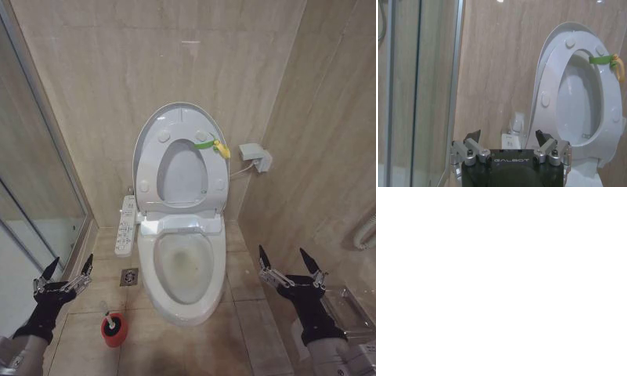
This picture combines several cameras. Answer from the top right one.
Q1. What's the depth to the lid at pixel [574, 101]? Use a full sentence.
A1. Relative to the camera, the lid at pixel [574, 101] sits at a depth of 60.3 centimeters.

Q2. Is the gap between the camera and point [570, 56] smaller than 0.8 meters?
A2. Yes.

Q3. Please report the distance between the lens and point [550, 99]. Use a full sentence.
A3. Seen from the camera, point [550, 99] lies at a depth of 50.8 centimeters.

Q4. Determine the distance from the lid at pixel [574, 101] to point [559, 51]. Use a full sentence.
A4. The vector from the lid at pixel [574, 101] to point [559, 51] has a length of 21.0 centimeters.

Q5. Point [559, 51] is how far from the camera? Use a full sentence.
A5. In this image, the depth of point [559, 51] is roughly 52.3 centimeters.

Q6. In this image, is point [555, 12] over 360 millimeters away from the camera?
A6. Yes.

